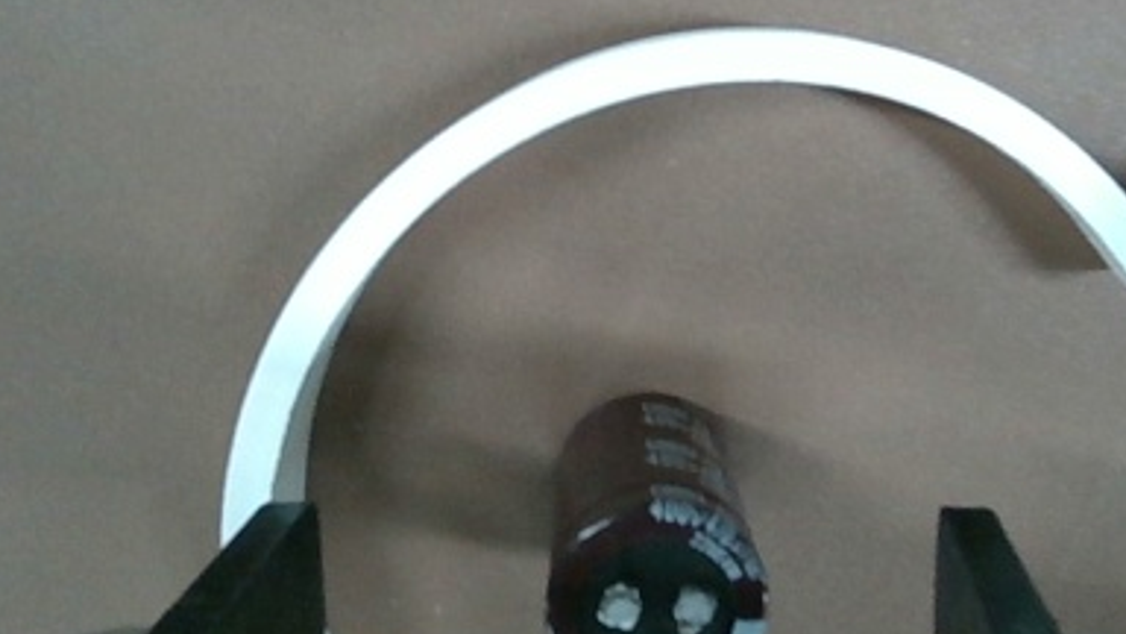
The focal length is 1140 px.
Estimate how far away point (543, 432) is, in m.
0.191
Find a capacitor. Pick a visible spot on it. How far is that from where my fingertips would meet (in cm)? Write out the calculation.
Where the fingertips would meet: at (630, 595), depth ~ 16.4 cm
Capacitor: at (658, 544), depth ~ 14.9 cm
Forward = object depth - fingertip depth = 14.9 - 16.4 = -1.5 cm
Right of the fingertips ~ 0.5 cm
Down from the fingertips ~ -1.3 cm
Distance = sqrt(forward**2 + right**2 + down**2) = sqrt((-1.5)**2 + 0.5**2 + (-1.3)**2) = 2.0 cm
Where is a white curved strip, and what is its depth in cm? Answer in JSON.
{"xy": [626, 74], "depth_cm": 16.1}
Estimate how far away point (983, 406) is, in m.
0.198
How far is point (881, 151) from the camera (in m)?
0.191
